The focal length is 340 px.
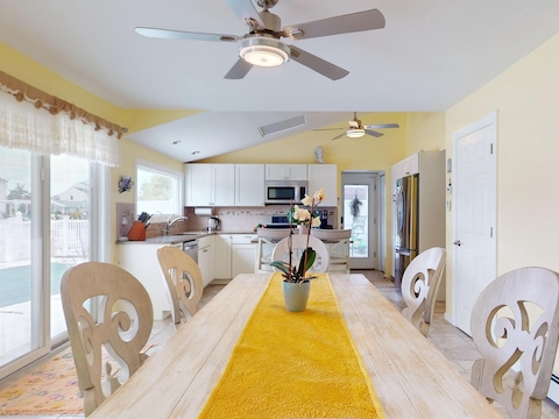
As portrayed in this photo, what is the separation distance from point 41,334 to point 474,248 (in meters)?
3.74

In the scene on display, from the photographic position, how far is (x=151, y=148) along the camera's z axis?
4662 millimetres

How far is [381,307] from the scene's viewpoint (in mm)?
1470

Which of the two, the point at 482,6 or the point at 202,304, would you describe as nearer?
the point at 482,6

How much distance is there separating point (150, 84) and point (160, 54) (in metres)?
0.65

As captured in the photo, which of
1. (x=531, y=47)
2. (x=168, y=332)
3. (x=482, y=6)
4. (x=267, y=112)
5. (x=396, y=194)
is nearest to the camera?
(x=482, y=6)

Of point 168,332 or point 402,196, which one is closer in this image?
point 168,332

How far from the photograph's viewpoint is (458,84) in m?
2.82

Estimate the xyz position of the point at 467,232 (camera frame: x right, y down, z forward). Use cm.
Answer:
(183, 22, 318)

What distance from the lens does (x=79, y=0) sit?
1829 mm

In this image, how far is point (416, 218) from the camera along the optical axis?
432 centimetres

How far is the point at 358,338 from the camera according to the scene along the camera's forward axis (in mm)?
1137

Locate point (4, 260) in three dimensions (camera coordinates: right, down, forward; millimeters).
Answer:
(-1884, 348, 2479)

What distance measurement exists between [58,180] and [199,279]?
1.99 meters

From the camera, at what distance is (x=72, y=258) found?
126 inches

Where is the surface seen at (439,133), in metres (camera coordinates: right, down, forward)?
(2.16, -1.03, 4.43)

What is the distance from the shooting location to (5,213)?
248cm

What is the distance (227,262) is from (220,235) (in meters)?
0.45

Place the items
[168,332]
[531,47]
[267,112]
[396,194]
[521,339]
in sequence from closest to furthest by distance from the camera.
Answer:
[521,339] < [531,47] < [168,332] < [267,112] < [396,194]

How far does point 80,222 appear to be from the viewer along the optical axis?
3.33 meters

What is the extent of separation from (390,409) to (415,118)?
549 cm

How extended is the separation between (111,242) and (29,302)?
1002mm
